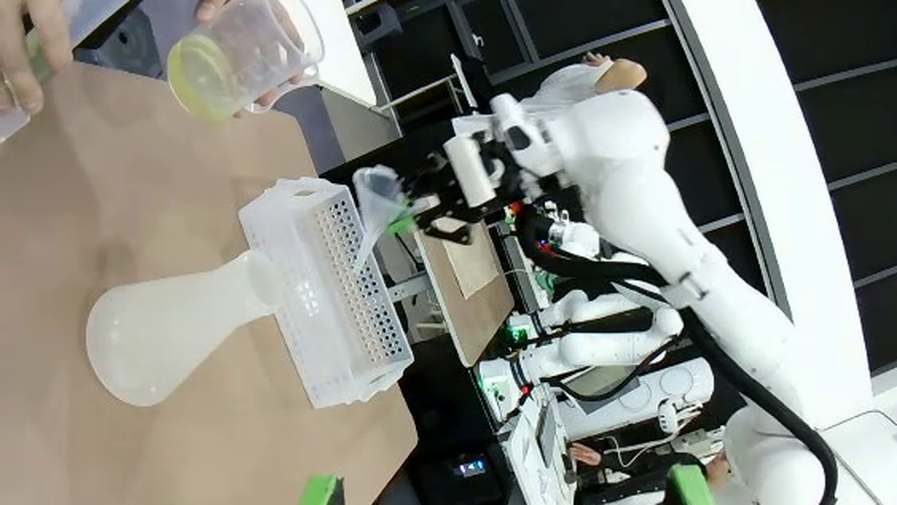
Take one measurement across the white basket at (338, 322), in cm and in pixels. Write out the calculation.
Physical size ≈ 29.2 cm
Edge pixels: (284, 180), (368, 397)
Size in the image = sqrt((368 - 284)^2 + (397 - 180)^2) = 233 px
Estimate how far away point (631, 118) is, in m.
0.621
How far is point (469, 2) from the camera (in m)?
4.308
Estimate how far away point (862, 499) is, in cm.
308.9
